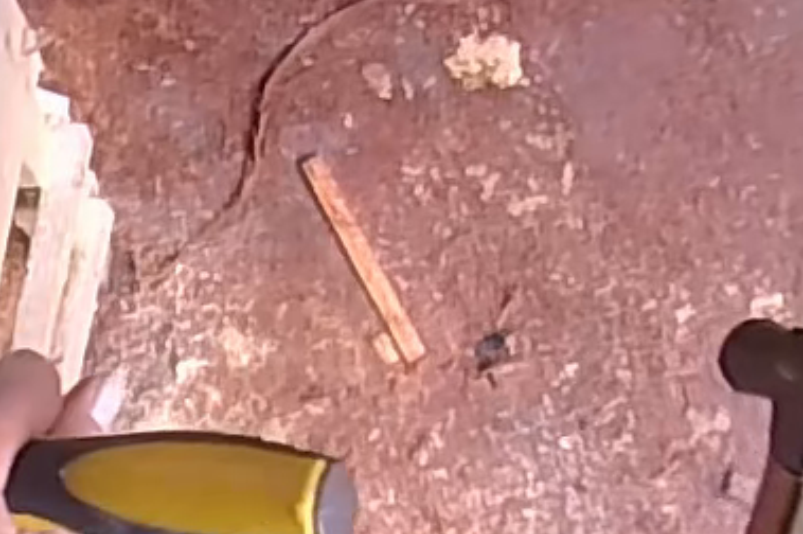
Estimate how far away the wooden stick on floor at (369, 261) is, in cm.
130.4
